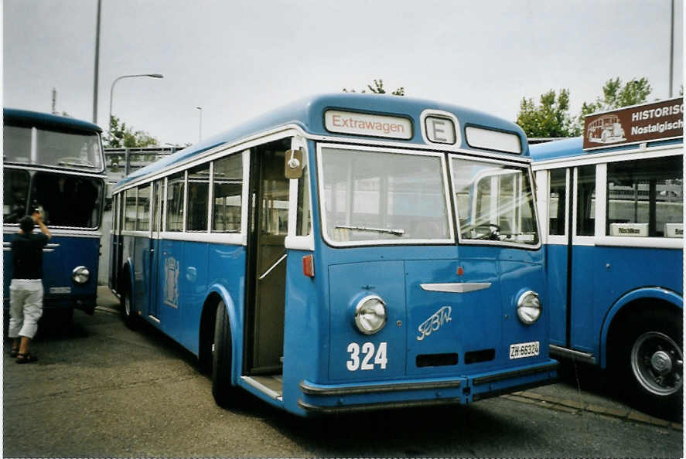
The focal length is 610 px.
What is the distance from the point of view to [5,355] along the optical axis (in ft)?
25.7

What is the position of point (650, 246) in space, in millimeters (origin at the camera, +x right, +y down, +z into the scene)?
(2876, 163, 5715)

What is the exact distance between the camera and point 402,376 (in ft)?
14.3

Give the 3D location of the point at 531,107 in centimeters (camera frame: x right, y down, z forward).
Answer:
(912, -588, 2955)

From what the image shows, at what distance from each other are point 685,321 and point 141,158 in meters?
21.4

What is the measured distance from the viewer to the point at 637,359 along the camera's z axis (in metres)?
5.87

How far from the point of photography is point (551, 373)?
502cm

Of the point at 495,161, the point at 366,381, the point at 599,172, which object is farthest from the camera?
the point at 599,172

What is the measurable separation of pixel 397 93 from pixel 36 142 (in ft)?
38.1

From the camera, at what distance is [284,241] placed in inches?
198

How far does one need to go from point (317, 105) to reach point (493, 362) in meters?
2.37

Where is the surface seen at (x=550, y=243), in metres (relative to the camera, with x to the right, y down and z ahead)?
(2.35, 0.15, 6.93)

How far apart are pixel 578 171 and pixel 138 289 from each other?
678 cm

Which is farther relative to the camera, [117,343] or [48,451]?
[117,343]

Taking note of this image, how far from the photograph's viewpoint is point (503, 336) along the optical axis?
4762mm

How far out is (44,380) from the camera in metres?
6.67

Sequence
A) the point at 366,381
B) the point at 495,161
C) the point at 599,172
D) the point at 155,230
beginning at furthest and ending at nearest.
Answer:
the point at 155,230, the point at 599,172, the point at 495,161, the point at 366,381

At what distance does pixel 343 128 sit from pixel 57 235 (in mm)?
6251

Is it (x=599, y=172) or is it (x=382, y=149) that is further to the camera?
(x=599, y=172)

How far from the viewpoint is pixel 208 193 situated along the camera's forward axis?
6.49 m

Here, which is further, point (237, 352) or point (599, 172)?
point (599, 172)

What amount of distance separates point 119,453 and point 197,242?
2.65 meters

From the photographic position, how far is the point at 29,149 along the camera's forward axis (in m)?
8.91
